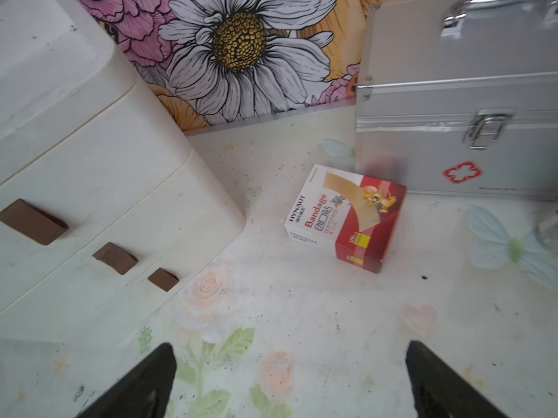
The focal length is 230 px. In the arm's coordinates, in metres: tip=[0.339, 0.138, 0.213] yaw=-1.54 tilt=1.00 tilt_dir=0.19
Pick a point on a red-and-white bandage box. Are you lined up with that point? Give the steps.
Red-and-white bandage box: at (352, 217)
Spot straight below the gripper: (332, 358)
Gap right in the picture ≈ 0.038 m
Gap up in the picture ≈ 0.144 m
Picture right, in the arm's axes = (cos(yaw), sin(yaw)) = (cos(-1.54), sin(-1.54)) = (0.031, -1.000)
Picture up, in the arm's axes = (-sin(yaw), cos(yaw)) = (1.000, 0.031)
Move = gap right * picture right + gap up * picture up = 0.038 * (0.031, -1.000) + 0.144 * (1.000, 0.031) = (0.145, -0.034) m
Target = tip + move = (0.339, 0.138) + (0.145, -0.034) = (0.484, 0.104) m
Distance to move = sqrt(0.145^2 + (-0.034)^2) = 0.149 m
Lined up (within 0.02 m)? 0.149 >= 0.02, so no
